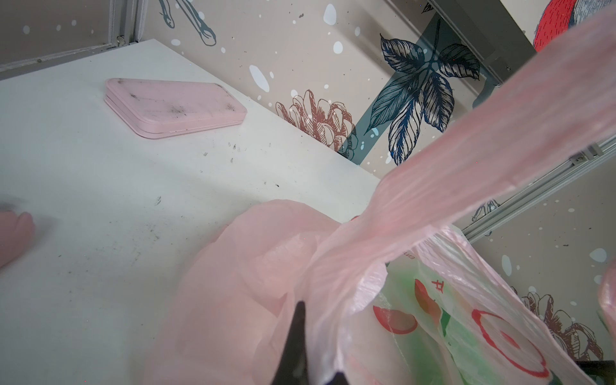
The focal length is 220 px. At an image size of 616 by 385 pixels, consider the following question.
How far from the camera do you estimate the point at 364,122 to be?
61.6 cm

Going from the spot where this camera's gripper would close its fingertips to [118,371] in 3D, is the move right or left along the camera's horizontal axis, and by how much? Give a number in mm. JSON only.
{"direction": "left", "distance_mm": 128}

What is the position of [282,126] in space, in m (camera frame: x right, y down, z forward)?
(-0.062, -0.143, 0.543)

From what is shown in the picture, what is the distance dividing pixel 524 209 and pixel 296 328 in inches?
40.28

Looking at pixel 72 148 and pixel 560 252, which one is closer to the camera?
pixel 72 148

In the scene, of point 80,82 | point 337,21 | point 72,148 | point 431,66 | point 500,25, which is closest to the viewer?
point 72,148

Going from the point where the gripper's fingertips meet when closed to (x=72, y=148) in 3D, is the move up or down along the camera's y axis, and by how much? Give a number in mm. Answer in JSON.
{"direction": "up", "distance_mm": 89}

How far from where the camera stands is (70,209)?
19.1 cm

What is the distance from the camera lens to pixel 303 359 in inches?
2.54

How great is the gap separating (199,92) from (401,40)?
459mm

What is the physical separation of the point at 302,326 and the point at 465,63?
2.274 ft

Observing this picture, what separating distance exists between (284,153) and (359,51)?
0.295 meters

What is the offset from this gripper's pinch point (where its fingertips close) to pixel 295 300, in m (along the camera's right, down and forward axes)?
(-0.004, -0.005, 0.000)

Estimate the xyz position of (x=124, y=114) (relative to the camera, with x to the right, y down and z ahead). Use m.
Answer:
(-0.233, -0.088, 0.276)

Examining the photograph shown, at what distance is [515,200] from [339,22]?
827 mm

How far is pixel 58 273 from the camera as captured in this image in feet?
0.530

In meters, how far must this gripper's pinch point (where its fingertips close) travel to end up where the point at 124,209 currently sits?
0.221

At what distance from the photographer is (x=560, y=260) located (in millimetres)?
635

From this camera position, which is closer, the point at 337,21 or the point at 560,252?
the point at 337,21

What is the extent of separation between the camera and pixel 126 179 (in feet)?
0.777

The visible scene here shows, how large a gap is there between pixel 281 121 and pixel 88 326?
1.592 ft

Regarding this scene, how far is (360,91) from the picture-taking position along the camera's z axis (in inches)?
22.33

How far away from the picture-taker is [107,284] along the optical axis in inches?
6.82

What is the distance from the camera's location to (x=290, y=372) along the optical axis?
0.060 metres

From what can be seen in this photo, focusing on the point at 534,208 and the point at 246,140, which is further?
the point at 534,208

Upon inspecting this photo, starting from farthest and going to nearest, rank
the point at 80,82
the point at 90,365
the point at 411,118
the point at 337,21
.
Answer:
the point at 411,118 → the point at 337,21 → the point at 80,82 → the point at 90,365

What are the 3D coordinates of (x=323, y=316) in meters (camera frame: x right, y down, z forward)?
(0.006, 0.045, 0.081)
